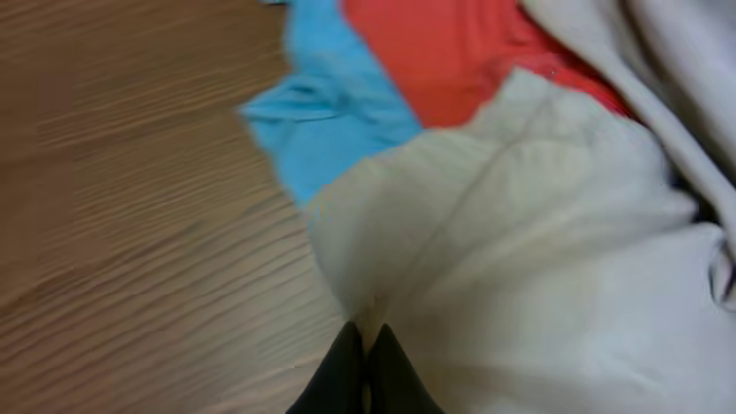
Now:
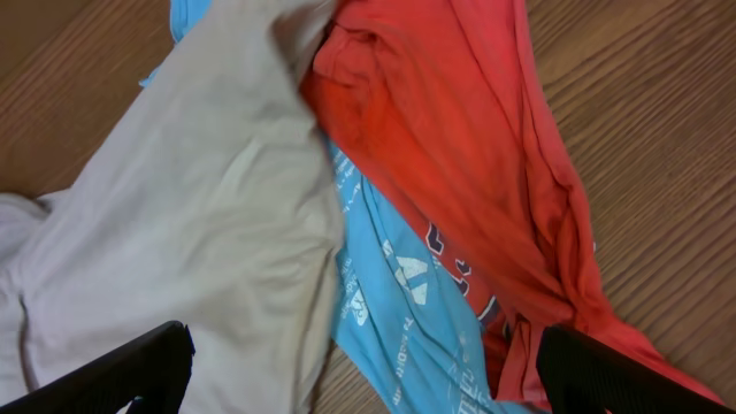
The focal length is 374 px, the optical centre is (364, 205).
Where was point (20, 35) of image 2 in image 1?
out of view
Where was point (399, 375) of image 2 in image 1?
out of view
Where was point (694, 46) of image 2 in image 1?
out of view
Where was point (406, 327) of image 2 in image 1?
out of view
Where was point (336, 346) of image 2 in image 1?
out of view
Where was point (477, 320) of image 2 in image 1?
out of view
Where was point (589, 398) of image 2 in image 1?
on the gripper
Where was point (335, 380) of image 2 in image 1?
out of view
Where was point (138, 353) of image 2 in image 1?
on the gripper
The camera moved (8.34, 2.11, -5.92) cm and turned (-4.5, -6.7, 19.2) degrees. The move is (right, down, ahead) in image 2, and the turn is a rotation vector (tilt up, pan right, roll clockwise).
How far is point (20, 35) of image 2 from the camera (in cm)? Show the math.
Same point in image 1: out of view, so can't triangulate
Depth ≈ 38.9 cm
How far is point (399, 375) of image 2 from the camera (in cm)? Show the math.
Same point in image 1: out of view, so can't triangulate
Depth ≈ 30.2 cm
